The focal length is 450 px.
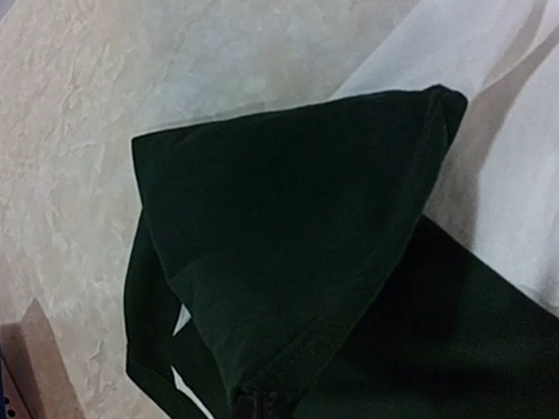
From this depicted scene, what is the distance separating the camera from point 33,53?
0.42 metres

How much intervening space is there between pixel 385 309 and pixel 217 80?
7.43 inches

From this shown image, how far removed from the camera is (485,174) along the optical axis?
0.729 ft

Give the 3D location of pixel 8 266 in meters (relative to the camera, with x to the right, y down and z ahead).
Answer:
(-0.280, 0.063, 0.412)

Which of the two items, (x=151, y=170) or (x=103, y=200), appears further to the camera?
(x=103, y=200)

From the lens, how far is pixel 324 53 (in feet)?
0.89

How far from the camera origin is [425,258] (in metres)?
0.23

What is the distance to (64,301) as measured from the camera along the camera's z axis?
1.196 ft

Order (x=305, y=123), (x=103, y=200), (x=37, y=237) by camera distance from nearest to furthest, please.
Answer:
(x=305, y=123) → (x=103, y=200) → (x=37, y=237)

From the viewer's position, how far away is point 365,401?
23.4 cm

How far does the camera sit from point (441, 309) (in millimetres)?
223

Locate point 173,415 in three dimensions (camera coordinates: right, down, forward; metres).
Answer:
(-0.074, 0.150, 0.299)

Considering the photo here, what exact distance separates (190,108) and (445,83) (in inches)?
6.91

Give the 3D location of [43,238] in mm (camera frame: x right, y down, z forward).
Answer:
(-220, 30, 385)

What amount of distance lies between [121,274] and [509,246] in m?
0.27

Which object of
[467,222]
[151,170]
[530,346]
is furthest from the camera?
[151,170]

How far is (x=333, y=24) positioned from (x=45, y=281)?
0.33 m

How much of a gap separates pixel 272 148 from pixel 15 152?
0.32 meters

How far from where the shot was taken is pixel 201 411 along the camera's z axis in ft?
0.95

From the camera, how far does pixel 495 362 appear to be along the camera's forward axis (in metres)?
0.20

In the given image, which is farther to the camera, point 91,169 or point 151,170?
point 91,169

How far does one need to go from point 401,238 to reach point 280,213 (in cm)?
6.7

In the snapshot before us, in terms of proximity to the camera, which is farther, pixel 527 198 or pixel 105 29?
pixel 105 29
